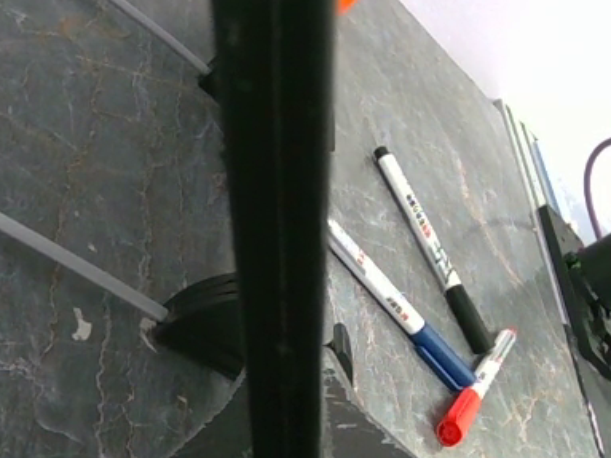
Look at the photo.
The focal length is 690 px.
Point column 278, row 431 lies at roughly 67 millimetres from the camera.
In this image, point column 517, row 122 is behind point column 362, row 66 by roughly 319 millimetres.
The camera is separated from point column 361, row 241 by 362 millimetres.
The depth of point column 374, row 342 is 316 millimetres.
